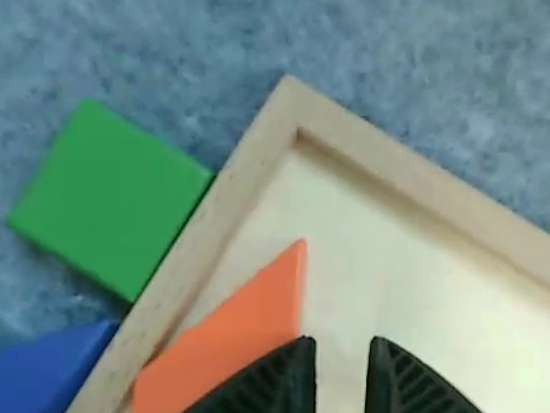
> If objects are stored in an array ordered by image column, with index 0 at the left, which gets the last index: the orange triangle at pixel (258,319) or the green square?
the orange triangle
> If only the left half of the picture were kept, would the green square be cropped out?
no
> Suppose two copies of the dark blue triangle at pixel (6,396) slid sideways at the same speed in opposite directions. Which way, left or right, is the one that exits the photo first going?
left
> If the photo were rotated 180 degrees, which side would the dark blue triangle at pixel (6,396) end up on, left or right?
right
